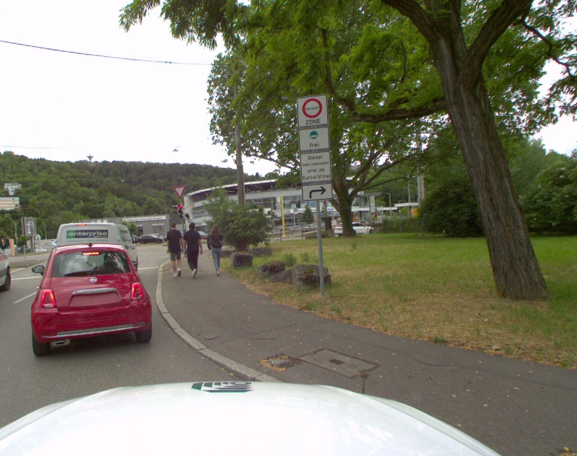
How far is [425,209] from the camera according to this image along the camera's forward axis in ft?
92.1

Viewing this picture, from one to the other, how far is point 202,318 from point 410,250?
10837 millimetres

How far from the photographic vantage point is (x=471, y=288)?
24.8 feet

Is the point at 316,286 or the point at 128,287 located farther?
the point at 316,286

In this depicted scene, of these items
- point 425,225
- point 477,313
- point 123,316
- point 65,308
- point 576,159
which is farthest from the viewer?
point 425,225

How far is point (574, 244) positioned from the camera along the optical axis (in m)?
14.6

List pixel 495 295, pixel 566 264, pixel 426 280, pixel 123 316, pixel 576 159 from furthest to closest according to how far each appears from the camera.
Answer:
pixel 576 159 > pixel 566 264 > pixel 426 280 > pixel 495 295 > pixel 123 316

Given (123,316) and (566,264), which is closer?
(123,316)

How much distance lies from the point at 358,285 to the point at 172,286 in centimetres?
502

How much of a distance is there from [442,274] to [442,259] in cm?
286

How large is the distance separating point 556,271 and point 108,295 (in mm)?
9069

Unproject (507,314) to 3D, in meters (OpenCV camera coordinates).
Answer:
(2.91, 1.19, 5.71)

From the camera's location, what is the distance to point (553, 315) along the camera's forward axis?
5.57 metres

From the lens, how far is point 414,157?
932 inches

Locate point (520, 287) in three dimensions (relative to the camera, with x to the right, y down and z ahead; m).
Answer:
(3.47, 0.93, 6.48)

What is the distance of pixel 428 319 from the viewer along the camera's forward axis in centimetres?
572

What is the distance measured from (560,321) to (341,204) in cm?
2198

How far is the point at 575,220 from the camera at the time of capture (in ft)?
67.6

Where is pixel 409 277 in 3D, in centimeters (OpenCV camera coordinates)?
(254, 109, 875)

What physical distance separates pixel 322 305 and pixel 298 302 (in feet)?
1.88

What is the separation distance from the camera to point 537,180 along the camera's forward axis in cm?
2317

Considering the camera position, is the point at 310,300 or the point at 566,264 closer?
the point at 310,300

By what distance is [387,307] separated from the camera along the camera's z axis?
6.44 meters
